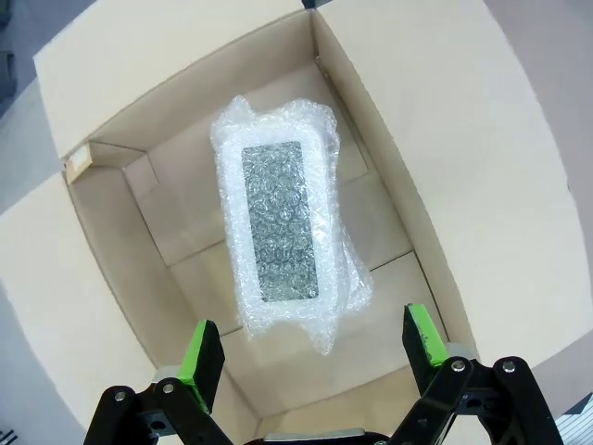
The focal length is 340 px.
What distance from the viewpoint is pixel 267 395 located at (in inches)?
14.48

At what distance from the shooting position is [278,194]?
0.224 metres

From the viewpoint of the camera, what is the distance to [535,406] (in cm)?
6.4

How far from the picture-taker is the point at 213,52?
0.220 m

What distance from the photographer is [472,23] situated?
188mm

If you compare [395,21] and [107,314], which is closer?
[395,21]

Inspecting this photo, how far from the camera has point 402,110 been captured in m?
0.212

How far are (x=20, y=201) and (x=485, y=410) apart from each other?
374 mm

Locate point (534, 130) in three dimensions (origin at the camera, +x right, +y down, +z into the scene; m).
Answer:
(0.174, -0.070, 0.194)

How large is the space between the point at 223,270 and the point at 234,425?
6.99 inches

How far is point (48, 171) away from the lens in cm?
36.0

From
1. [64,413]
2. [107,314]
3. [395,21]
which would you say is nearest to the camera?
[395,21]

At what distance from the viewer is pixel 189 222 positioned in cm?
34.6

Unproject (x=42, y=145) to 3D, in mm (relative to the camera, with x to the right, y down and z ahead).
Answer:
(-348, -111, 356)

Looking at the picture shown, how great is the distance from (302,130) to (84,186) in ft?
0.684

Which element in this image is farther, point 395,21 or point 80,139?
point 80,139

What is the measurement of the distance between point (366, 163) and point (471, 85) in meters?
0.137
